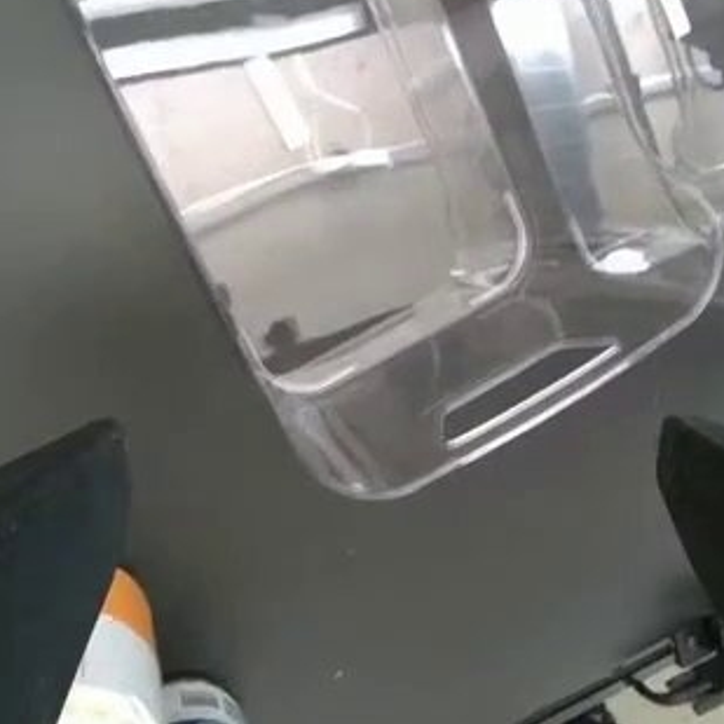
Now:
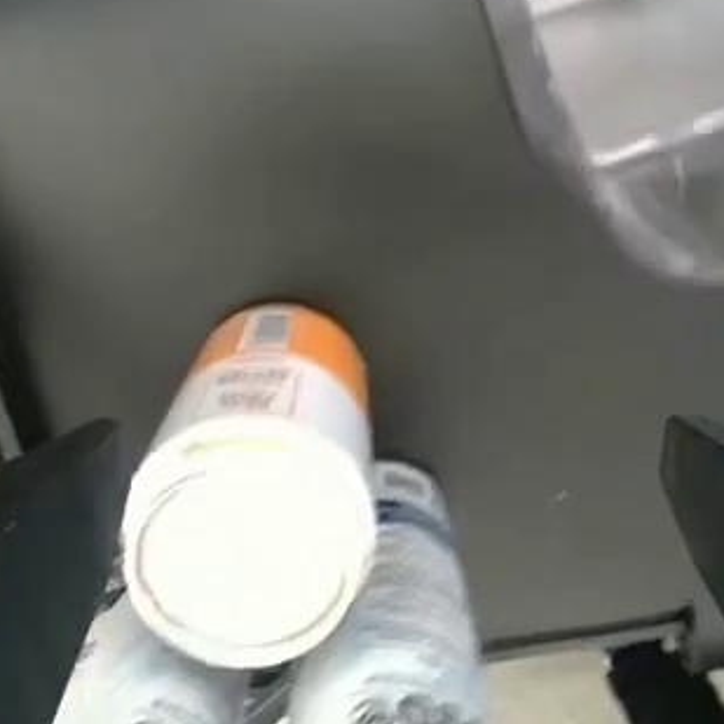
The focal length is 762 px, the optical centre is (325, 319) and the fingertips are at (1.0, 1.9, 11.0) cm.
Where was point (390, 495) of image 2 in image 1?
[187, 715]
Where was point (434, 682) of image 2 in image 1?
out of view
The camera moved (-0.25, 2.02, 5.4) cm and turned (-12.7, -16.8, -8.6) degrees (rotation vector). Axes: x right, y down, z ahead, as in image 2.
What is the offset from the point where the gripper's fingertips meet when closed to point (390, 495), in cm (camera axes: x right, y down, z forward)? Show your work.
In image 1: (187, 715)
Lens distortion: small
Corrected for the turn = (187, 715) rotated by (12.7, 16.8, 8.6) degrees = (374, 508)
Disparity in x = 374 − 390 = -16 px
Pixels from centre = 374 − 325 = 49 px
Depth = (focal length × move right − pixels from centre × move ahead) ÷ disparity = (762 × (-0.25) − 49 × 5.4) ÷ (-16) = (-190.5 − 264.6) ÷ (-16) = -455.1 ÷ (-16) = 28.4 cm
Right of the camera = (x − centre x) × depth ÷ focal length = (390 − 325) × 28.4 ÷ 762 = 2.4 cm
Down from the camera = (y − centre y) × depth ÷ focal length = (495 − 319) × 28.4 ÷ 762 = 6.6 cm
Offset = (right, down, depth) − fingertips = (2.4, 6.6, 28.4) − (1.0, 1.9, 11.0) = (1.4, 4.7, 17.4) cm
If I closed now, would that point be between the fingertips? no
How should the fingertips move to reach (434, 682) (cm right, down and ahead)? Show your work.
In image 1: out of view, so can't triangulate
Depth ≈ 19.1 cm
Right of the camera = (x − centre x) × depth ÷ focal length = (434 − 325) × 19.1 ÷ 762 = 2.7 cm
Down from the camera = (y − centre y) × depth ÷ focal length = (682 − 319) × 19.1 ÷ 762 = 9.1 cm
Offset = (right, down, depth) − fingertips = (2.7, 9.1, 19.1) − (1.0, 1.9, 11.0) = (1.7, 7.2, 8.1) cm
If I closed now, would that point be between the fingertips? no
